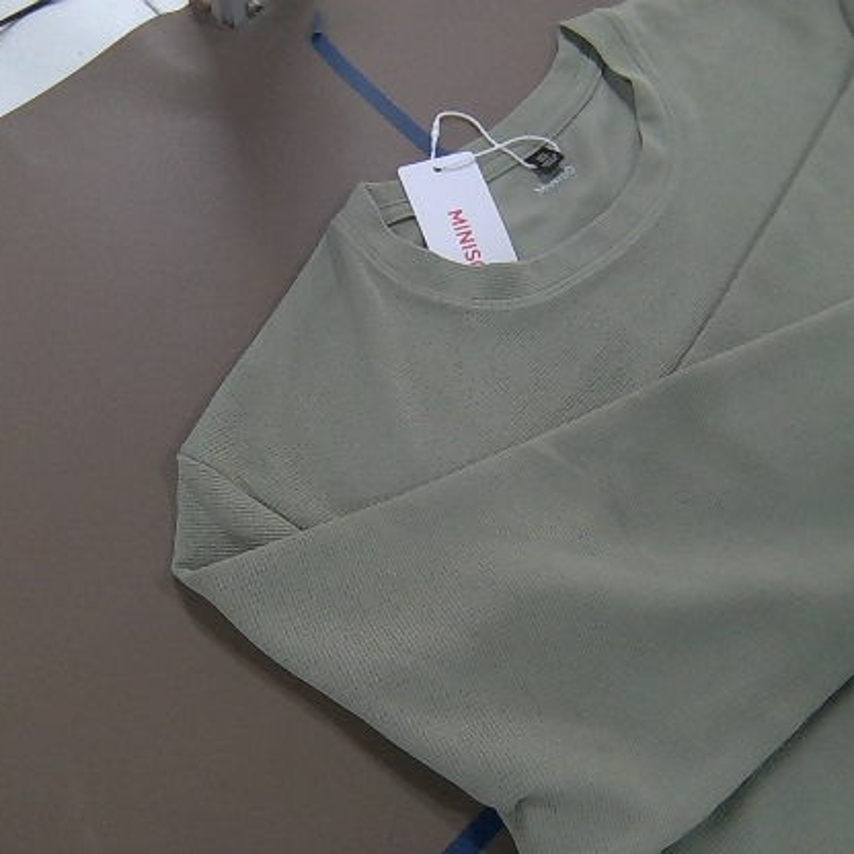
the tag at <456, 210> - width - 4 cm
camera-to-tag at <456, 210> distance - 47 cm
